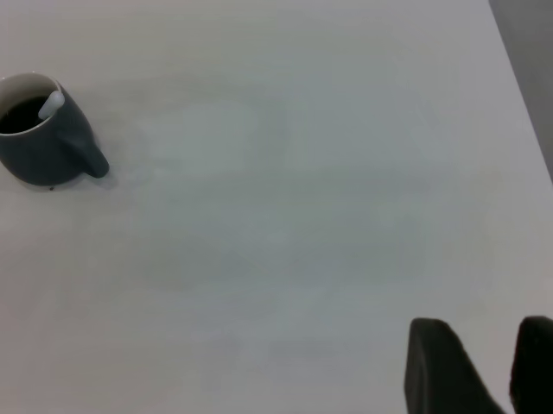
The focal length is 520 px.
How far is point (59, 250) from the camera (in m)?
0.514
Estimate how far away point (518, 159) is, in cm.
56.4
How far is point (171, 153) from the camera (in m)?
0.570
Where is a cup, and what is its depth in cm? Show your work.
Position in the image: (42, 147)
Opposite edges: (38, 74), (58, 183)
Size in the image = √((58 - 38)² + (183 - 74)²) = 111 px
True size ≈ 11.1 cm
Distance = focal length · true size / size in the image = 520 · 11.1 / 111 = 52.0 cm
